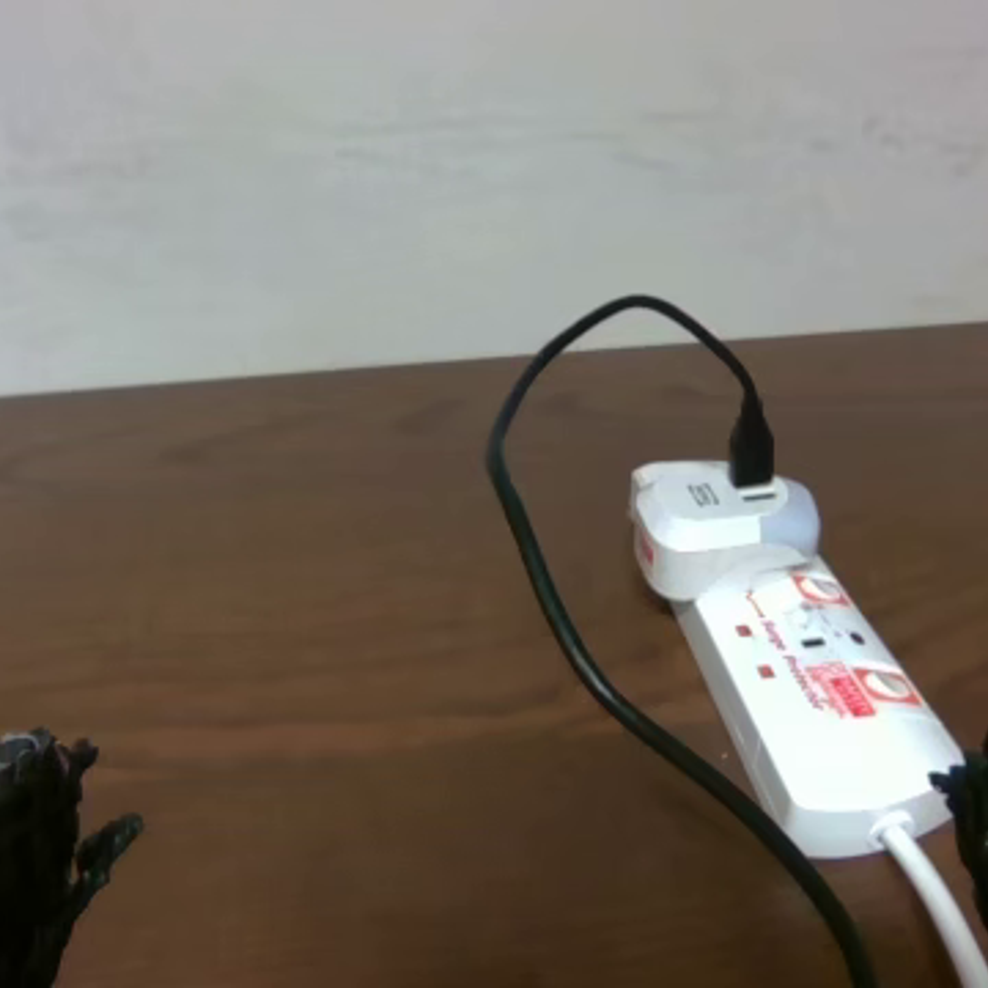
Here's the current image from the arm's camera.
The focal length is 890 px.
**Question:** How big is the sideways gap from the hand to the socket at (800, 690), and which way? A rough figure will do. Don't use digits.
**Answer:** right: ninety-eight millimetres

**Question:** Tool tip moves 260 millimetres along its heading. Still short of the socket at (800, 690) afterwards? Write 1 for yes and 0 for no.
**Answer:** 0

